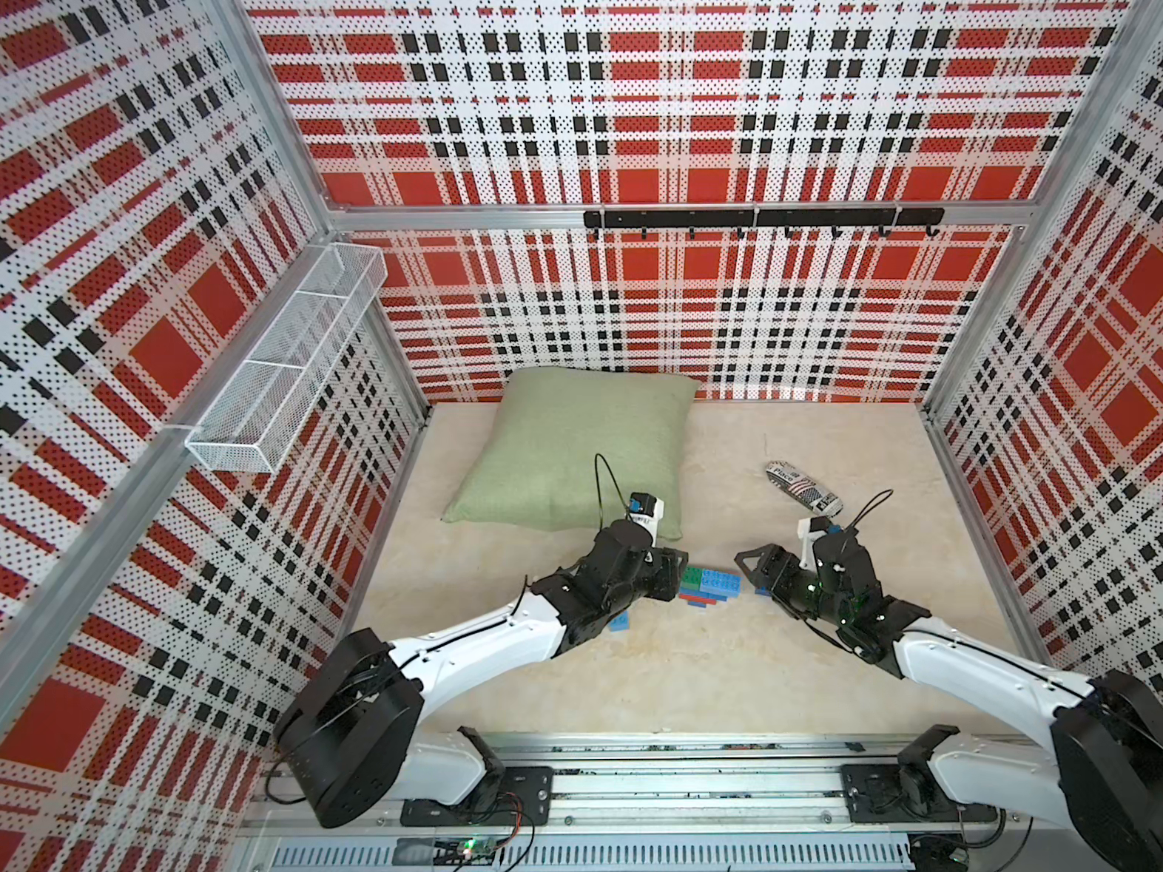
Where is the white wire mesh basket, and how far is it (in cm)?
(253, 427), 69.6 cm
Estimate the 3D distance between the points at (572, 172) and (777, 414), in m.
0.662
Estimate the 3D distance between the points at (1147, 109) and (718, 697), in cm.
102.7
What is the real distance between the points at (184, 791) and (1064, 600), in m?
1.267
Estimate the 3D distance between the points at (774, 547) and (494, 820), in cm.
52.9
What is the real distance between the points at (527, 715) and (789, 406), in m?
0.853
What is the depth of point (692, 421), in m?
1.171
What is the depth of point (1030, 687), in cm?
48.2
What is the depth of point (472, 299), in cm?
106.6
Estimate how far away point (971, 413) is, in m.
1.153
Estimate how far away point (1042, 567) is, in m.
0.941
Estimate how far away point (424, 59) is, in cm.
75.6
